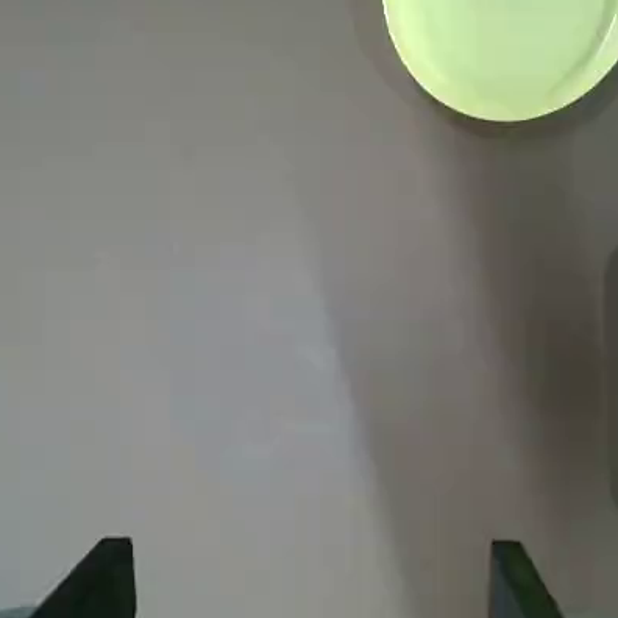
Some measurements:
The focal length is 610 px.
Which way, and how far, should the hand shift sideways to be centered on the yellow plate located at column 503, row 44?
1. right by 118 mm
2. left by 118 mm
1
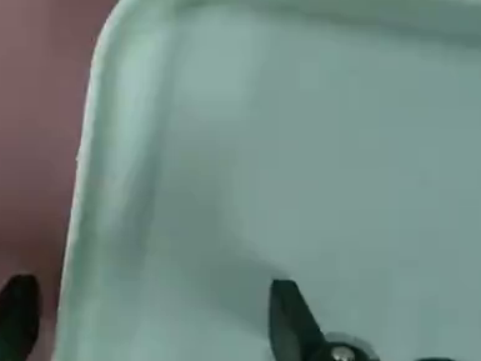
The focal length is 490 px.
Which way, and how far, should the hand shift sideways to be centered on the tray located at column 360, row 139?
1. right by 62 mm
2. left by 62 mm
1
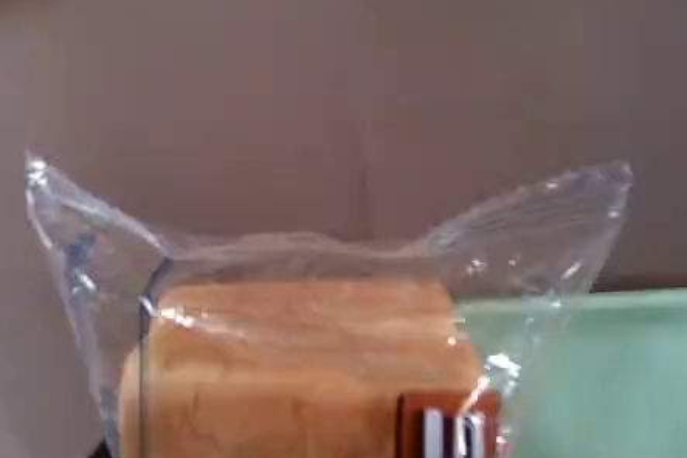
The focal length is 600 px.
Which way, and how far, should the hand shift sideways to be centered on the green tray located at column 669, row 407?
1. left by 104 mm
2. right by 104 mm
2
